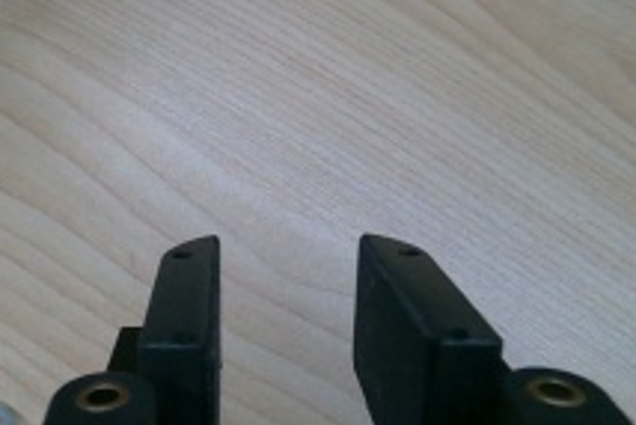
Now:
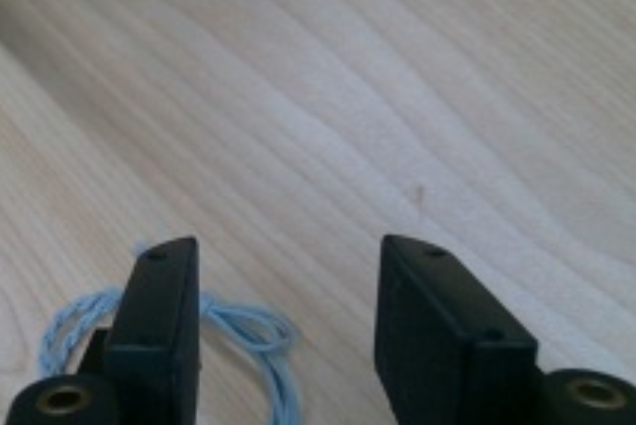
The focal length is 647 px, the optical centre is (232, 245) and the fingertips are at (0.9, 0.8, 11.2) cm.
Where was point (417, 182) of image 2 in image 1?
[129, 250]
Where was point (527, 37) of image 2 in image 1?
[223, 98]
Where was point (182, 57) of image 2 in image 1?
out of view
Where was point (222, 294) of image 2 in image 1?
out of view
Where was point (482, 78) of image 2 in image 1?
[184, 142]
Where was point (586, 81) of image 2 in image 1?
[279, 129]
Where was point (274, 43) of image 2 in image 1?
out of view
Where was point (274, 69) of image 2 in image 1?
out of view
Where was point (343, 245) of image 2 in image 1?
[61, 324]
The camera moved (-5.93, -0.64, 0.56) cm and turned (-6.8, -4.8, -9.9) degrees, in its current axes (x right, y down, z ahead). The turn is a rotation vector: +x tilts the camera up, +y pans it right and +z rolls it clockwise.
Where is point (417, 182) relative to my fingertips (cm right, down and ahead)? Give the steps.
Same point in image 1: (129, 250)
Lens distortion: small
Corrected for the turn = (129, 250) rotated by (6.8, 4.8, 9.9) degrees = (190, 160)
Parallax in x = 190 - 417 = -227 px
Pixels from centre = 190 - 232 = -42 px
Depth = (focal length · move right - pixels from centre · move ahead) / parallax = (647 · (-5.93) - (-42) · 0.56) / (-227) = (-3836.71 - (-23.52)) / (-227) = -3813.19 / (-227) = 16.8 cm
Right of the camera = (x - centre x) · depth / focal length = (417 - 232) · 16.8 / 647 = 4.8 cm
Down from the camera = (y - centre y) · depth / focal length = (182 - 245) · 16.8 / 647 = -1.6 cm
Offset = (right, down, depth) - fingertips = (4.8, -1.6, 16.8) - (0.9, 0.8, 11.2) = (3.9, -2.4, 5.6) cm
Between the fingers? no
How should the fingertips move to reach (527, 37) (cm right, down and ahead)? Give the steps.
Same point in image 1: (223, 98)
Lens distortion: small
Corrected for the turn = (223, 98) rotated by (6.8, 4.8, 9.9) degrees = (311, 20)
Parallax in x = 311 - 527 = -216 px
Pixels from centre = 311 - 232 = 79 px
Depth = (focal length · move right - pixels from centre · move ahead) / parallax = (647 · (-5.93) - 79 · 0.56) / (-216) = (-3836.71 - 44.24) / (-216) = -3880.95 / (-216) = 18.0 cm
Right of the camera = (x - centre x) · depth / focal length = (527 - 232) · 18.0 / 647 = 8.2 cm
Down from the camera = (y - centre y) · depth / focal length = (37 - 245) · 18.0 / 647 = -5.8 cm
Offset = (right, down, depth) - fingertips = (8.2, -5.8, 18.0) - (0.9, 0.8, 11.2) = (7.3, -6.6, 6.8) cm
Between the fingers? no
